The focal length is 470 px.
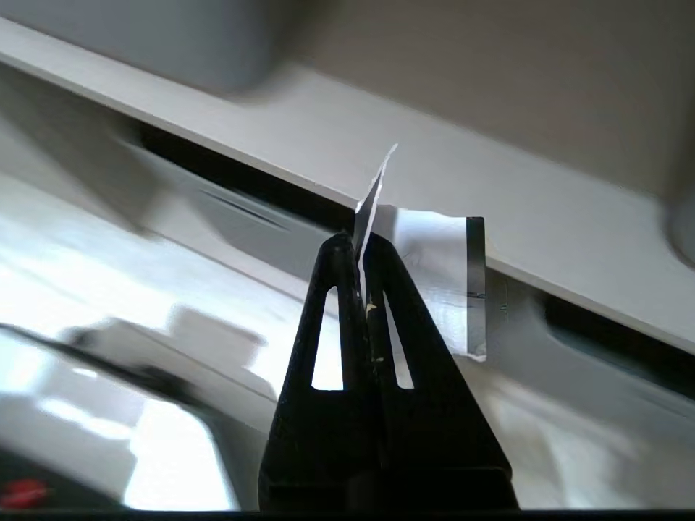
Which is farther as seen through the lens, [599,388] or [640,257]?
[599,388]

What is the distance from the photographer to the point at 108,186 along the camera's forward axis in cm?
56.4

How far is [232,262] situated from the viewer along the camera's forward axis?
69.3 cm

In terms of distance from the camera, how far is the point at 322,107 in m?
0.28

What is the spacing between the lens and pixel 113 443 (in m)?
0.41

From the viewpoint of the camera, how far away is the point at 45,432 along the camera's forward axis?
0.41m

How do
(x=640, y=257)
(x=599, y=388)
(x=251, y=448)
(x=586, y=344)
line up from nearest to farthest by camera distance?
(x=640, y=257) < (x=586, y=344) < (x=599, y=388) < (x=251, y=448)

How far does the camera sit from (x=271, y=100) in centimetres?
28.6

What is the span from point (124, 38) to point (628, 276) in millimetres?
303

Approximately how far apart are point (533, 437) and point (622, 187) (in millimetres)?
499

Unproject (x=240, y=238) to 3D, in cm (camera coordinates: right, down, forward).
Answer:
(-13.5, -2.7, 58.1)

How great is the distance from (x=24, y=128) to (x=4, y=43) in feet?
0.47

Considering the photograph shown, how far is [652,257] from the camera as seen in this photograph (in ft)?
0.84

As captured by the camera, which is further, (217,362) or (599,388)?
(217,362)

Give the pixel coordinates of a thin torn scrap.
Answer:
(438,282)

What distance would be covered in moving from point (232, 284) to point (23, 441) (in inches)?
13.83

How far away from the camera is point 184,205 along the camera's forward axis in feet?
2.34

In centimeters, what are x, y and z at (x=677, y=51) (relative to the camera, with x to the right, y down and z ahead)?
(19.6, -12.5, 29.3)
